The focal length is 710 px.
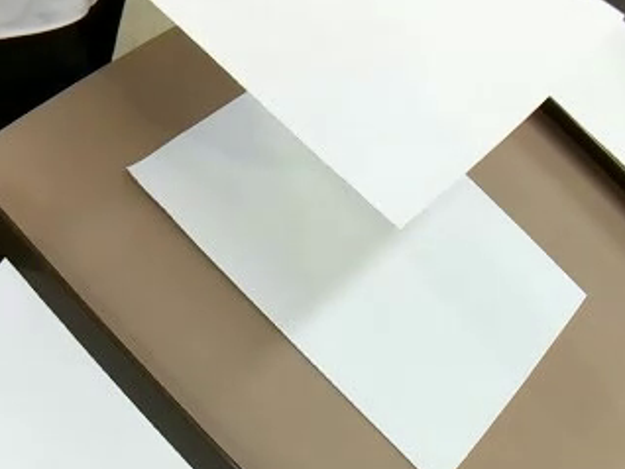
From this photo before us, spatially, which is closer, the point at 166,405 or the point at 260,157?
the point at 166,405

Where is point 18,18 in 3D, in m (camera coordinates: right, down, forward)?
(-0.269, -0.207, 0.605)

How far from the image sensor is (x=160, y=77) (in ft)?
1.695

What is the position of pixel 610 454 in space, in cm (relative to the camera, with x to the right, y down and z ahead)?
(22.4, 15.8, 48.0)

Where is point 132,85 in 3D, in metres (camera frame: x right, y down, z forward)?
(-0.131, -0.112, 0.507)

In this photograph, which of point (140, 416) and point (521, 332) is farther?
point (521, 332)

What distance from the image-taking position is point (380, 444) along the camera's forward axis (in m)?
0.433

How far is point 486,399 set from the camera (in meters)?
0.470

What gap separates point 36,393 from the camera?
0.380 m

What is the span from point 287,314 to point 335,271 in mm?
49

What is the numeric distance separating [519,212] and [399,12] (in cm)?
24.5

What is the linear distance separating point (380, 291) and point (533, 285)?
13.1 centimetres

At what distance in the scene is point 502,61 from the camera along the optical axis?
362 millimetres

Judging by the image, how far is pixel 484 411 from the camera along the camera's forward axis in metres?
0.466

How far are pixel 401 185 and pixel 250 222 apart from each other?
18.1 cm

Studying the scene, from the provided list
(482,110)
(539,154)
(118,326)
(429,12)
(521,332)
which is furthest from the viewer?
(539,154)

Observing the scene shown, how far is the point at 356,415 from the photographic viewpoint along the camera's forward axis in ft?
1.435

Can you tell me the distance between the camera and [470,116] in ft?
1.125

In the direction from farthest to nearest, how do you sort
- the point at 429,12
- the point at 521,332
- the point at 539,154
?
the point at 539,154 → the point at 521,332 → the point at 429,12

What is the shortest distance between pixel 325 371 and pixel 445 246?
0.461 ft

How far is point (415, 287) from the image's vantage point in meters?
0.495

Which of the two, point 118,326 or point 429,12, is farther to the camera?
point 118,326

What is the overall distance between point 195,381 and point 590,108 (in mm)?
458
